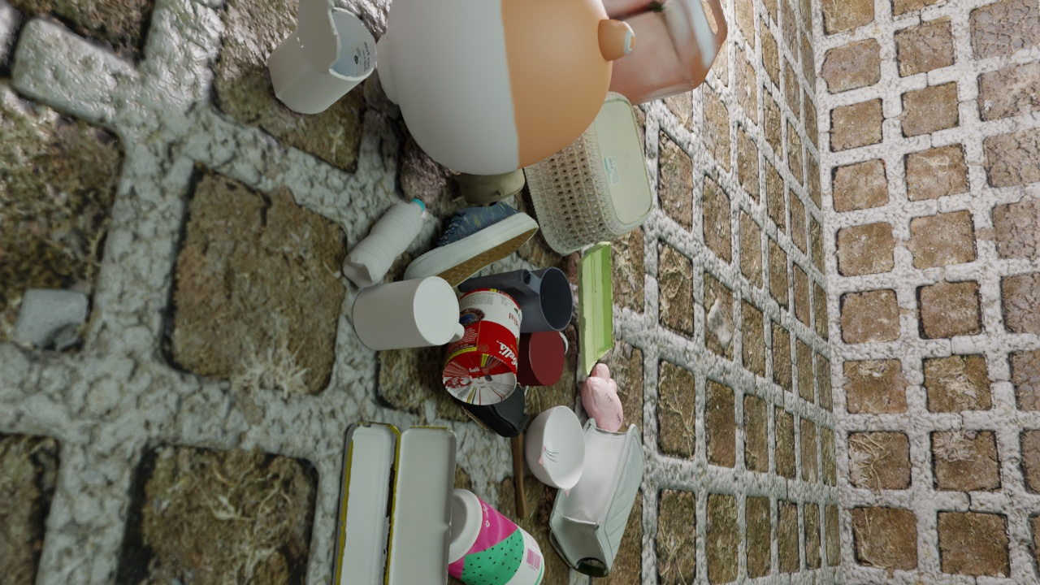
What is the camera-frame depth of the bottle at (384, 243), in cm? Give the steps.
Edge pixels: (422, 202), (350, 281)
True span parallel to the image plane: about 12.0 cm
Span in the image = sqrt((422 - 350)^2 + (281 - 202)^2) = 107 px
Focal length: about 750 px
Distance = focal length * true span / span in the image = 750 * 12.0 / 107 = 84.1 cm
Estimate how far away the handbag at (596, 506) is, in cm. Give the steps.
Edge pixels: (631, 424), (582, 573)
True span parallel to the image plane: about 23.6 cm
Span in the image = sqrt((631 - 582)^2 + (573 - 424)^2) = 157 px
Distance = focal length * true span / span in the image = 750 * 23.6 / 157 = 112.7 cm
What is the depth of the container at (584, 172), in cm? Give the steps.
Edge pixels: (608, 93), (647, 217)
True span parallel to the image plane: about 19.8 cm
Span in the image = sqrt((647 - 608)^2 + (217 - 93)^2) = 130 px
Distance = focal length * true span / span in the image = 750 * 19.8 / 130 = 114.2 cm
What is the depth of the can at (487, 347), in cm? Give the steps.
Edge pixels: (486, 288), (477, 405)
True span parallel to the image plane: about 14.2 cm
Span in the image = sqrt((486 - 477)^2 + (405 - 288)^2) = 117 px
Distance = focal length * true span / span in the image = 750 * 14.2 / 117 = 91.0 cm
